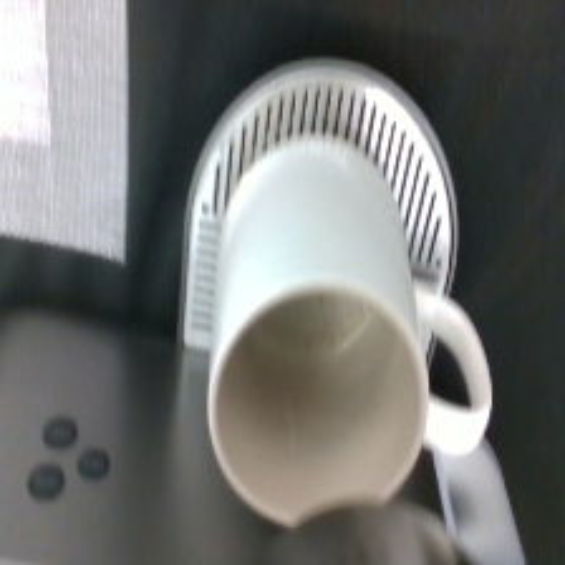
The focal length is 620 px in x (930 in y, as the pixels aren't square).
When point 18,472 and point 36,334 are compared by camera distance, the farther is point 36,334.
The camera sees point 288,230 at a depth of 26.9 cm.
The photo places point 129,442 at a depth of 31.7 cm.
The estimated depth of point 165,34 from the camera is 31.9 cm.
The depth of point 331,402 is 33.2 cm.
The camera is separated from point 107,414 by 32.5 cm.
